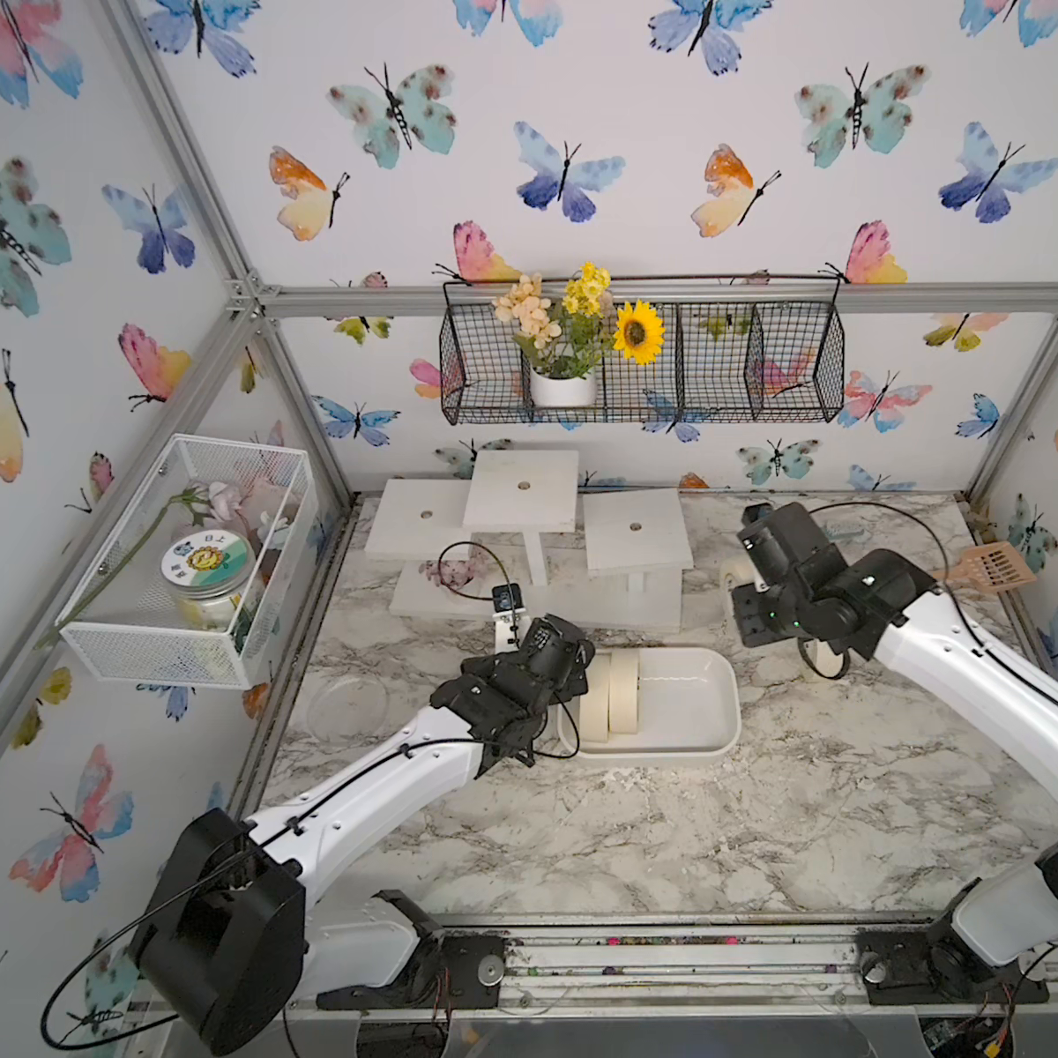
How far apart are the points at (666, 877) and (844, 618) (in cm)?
47.1
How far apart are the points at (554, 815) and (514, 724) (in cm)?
32.7
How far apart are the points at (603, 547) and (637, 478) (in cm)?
35.9
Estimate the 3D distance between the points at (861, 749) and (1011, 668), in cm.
49.1
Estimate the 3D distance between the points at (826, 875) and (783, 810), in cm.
8.9
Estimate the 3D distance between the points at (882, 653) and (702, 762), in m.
0.43
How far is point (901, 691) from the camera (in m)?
0.98
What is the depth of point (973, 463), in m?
1.22
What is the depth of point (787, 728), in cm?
94.4
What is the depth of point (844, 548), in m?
1.16
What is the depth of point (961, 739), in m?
0.94
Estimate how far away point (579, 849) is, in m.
0.84
